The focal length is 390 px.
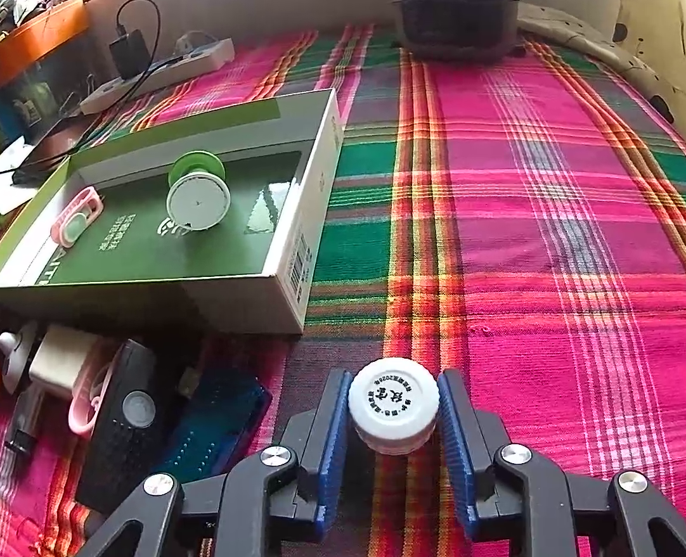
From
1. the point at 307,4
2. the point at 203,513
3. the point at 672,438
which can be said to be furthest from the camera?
the point at 307,4

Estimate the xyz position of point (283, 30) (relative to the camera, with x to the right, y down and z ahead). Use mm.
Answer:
(-103, -381, 510)

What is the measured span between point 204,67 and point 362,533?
51.6cm

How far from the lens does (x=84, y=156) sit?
0.883 feet

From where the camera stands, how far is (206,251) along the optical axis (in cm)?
19.4

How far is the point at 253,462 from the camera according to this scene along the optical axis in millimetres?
77

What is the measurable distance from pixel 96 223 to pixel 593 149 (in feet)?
1.12

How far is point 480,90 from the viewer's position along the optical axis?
0.27m

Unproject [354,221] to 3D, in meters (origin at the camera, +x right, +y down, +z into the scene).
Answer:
(0.005, -0.028, 0.189)

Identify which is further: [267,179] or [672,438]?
[267,179]

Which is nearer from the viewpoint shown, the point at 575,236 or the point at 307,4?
the point at 575,236

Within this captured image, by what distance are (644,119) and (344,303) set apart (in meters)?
0.28

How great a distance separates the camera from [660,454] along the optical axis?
89 mm

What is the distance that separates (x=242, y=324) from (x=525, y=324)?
0.11m

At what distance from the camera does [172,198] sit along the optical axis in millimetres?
186

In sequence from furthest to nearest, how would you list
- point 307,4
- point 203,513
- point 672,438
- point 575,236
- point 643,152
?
point 307,4 > point 643,152 > point 575,236 > point 672,438 > point 203,513

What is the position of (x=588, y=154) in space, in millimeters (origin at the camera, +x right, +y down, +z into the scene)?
(149, -78, 197)

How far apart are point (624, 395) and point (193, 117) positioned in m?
0.28

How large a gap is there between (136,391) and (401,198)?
149 millimetres

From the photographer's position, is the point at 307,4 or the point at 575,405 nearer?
the point at 575,405

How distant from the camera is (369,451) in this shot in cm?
11.8

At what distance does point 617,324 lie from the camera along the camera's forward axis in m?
0.12

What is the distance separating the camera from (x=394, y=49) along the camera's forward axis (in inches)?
14.48
